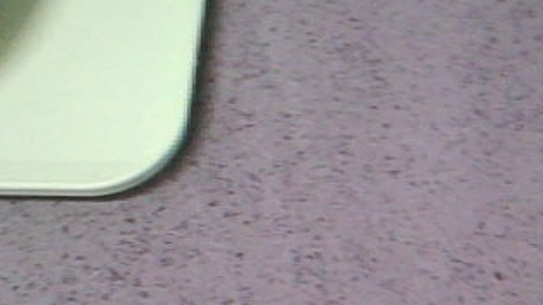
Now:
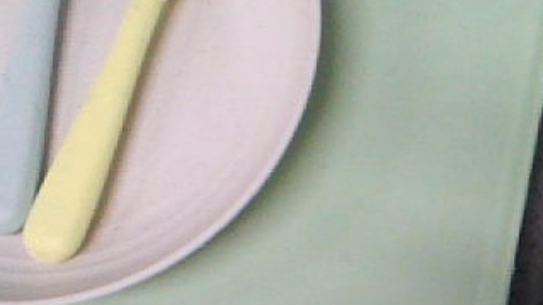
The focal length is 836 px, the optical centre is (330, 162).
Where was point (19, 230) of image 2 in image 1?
out of view
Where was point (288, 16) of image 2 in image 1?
out of view
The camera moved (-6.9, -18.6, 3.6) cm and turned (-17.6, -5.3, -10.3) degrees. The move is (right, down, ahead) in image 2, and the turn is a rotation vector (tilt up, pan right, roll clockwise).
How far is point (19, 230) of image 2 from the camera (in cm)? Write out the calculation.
In image 1: out of view, so can't triangulate
Depth by eye ≈ 29.9 cm
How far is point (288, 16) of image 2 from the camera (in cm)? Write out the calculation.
In image 1: out of view, so can't triangulate
Depth by eye ≈ 30.7 cm
